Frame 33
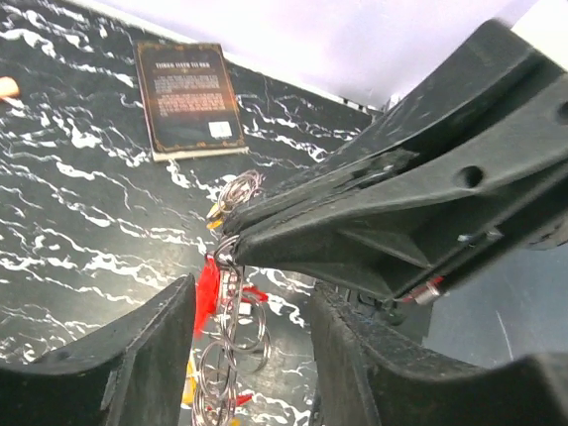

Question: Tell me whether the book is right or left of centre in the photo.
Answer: left

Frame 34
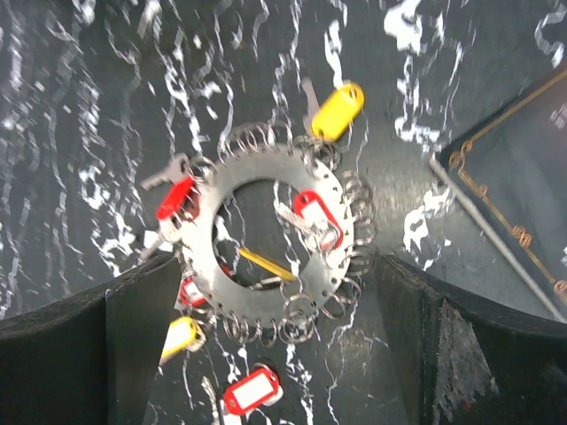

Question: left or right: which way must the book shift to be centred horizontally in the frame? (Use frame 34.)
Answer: left

